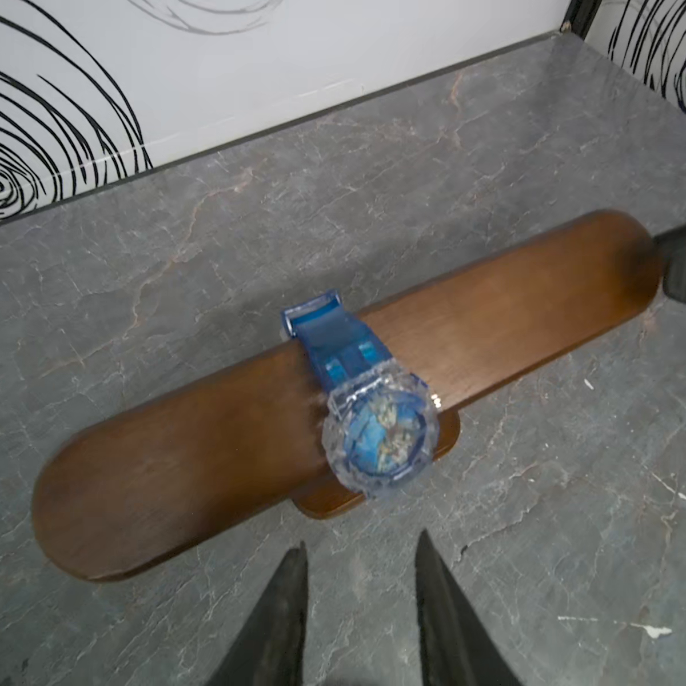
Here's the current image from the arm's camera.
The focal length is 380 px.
Input: Where do I need to move, side to side and up and down, to be pointing at the blue watch near (x=378, y=437), in inches?
Output: 0.2in right / 0.5in up
Input: Depth reading at the blue watch near (x=378, y=437)?
(a) 4.6in
(b) 1.0in
(c) 2.2in
(d) 9.7in
Output: a
